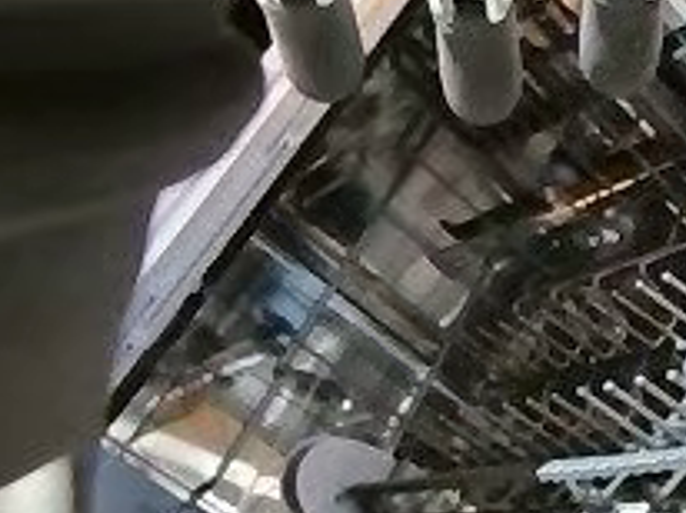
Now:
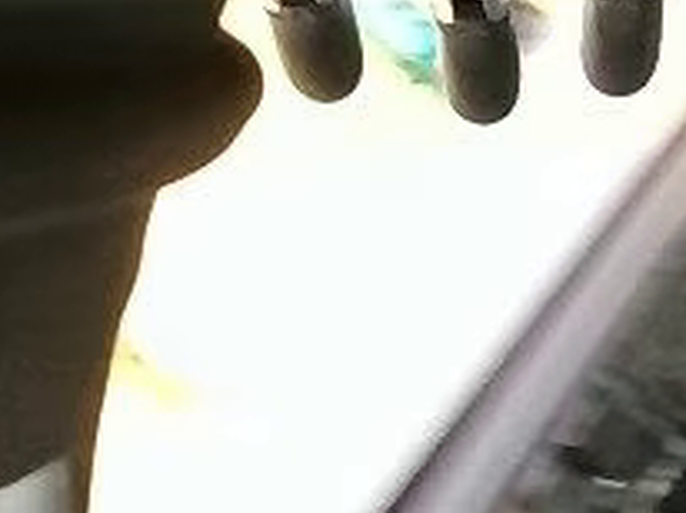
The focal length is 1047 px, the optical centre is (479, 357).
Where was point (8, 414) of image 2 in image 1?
on the gripper
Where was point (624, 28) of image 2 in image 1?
on the gripper
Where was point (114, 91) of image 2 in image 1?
on the gripper
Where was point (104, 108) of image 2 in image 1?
on the gripper
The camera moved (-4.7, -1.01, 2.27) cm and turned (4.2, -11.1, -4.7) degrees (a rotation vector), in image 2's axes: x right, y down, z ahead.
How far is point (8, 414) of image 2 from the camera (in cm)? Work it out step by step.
Same point in image 1: it moves with the camera, so can't triangulate
Depth ≈ 6.6 cm
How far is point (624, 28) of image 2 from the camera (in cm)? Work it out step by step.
Same point in image 1: it moves with the camera, so can't triangulate
Depth ≈ 18.0 cm
